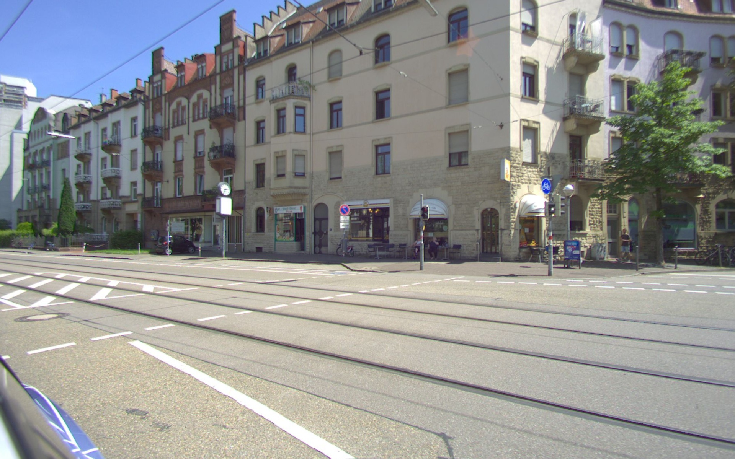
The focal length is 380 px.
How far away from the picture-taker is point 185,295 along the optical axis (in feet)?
32.6

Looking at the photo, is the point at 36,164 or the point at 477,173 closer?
the point at 477,173

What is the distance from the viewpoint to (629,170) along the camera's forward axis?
18803mm

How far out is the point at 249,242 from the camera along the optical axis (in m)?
31.1

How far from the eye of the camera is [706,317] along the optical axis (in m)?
6.75

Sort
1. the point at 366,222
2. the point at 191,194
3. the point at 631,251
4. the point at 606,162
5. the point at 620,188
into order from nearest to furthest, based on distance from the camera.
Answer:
the point at 620,188, the point at 631,251, the point at 606,162, the point at 366,222, the point at 191,194

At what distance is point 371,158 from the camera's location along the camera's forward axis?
2476 centimetres

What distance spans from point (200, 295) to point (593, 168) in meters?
22.0

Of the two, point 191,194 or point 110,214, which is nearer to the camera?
point 191,194

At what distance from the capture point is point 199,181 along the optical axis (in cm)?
3598

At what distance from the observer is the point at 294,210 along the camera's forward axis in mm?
28088

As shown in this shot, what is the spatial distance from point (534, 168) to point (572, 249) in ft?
17.3

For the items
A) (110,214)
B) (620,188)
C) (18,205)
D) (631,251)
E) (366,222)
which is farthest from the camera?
(18,205)

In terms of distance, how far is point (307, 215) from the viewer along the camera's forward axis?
27.5m

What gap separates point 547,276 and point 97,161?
52.7 metres

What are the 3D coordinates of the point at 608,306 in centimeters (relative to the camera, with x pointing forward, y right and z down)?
(802, 519, 160)

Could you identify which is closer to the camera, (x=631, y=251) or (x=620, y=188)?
(x=620, y=188)

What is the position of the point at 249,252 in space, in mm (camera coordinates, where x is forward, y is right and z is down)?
(31090, -9176, 1892)

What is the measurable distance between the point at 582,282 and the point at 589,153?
1254 centimetres

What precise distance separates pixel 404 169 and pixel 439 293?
14351mm

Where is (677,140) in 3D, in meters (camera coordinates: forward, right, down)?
(17.15, 14.17, -3.82)

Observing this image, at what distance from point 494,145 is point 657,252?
1283 cm

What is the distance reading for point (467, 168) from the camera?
21.1m
